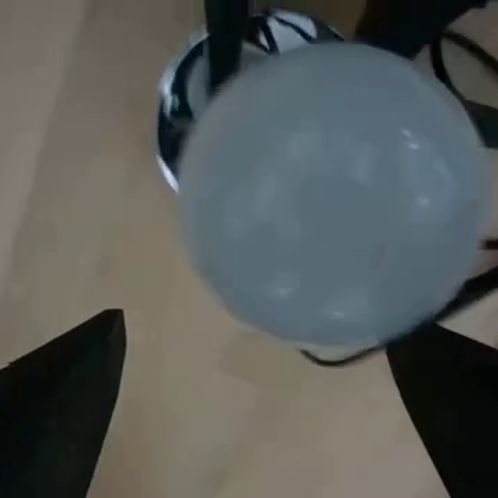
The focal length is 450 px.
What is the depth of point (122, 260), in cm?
22.1
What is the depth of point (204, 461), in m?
0.270
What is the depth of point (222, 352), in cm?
24.5
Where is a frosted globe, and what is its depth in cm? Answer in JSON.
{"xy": [336, 179], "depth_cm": 8.1}
